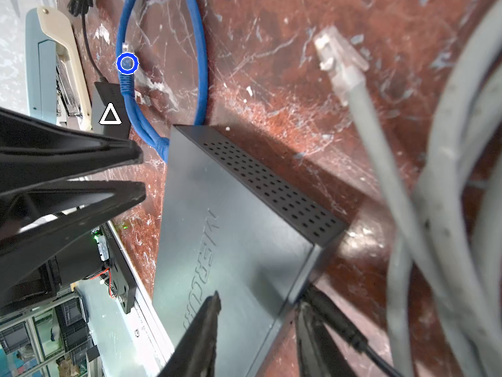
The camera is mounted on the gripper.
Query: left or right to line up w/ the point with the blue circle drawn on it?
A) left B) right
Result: A) left
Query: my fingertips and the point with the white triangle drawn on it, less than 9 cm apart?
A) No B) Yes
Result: A) No
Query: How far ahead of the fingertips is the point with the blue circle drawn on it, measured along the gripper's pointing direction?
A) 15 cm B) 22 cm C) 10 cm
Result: A) 15 cm
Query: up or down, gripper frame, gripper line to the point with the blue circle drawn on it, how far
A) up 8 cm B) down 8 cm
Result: A) up 8 cm
